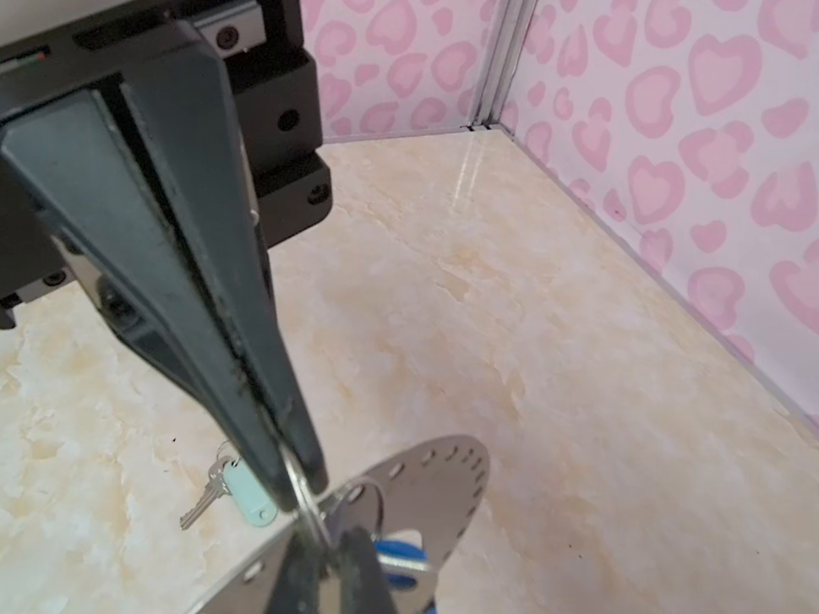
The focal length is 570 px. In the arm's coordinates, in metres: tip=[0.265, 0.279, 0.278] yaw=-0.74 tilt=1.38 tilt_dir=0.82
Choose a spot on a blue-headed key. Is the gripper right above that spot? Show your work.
Blue-headed key: at (406, 568)
Where the gripper would land: (330, 561)
Offset right in the picture ~ 0.019 m
Offset up in the picture ~ 0.010 m
Picture right, in the arm's axes = (cos(yaw), sin(yaw)) = (cos(-0.74), sin(-0.74)) = (0.738, -0.674)
Picture up, in the arm's axes = (-sin(yaw), cos(yaw)) = (0.674, 0.738)
Move = offset right * picture right + offset up * picture up = 0.019 * (0.738, -0.674) + 0.010 * (0.674, 0.738) = (0.021, -0.005) m
Target = tip + move = (0.265, 0.279) + (0.021, -0.005) = (0.286, 0.274) m
Distance to move = sqrt(0.021**2 + (-0.005)**2) = 0.022 m
Lined up (within 0.02 m)? 0.022 >= 0.02, so no
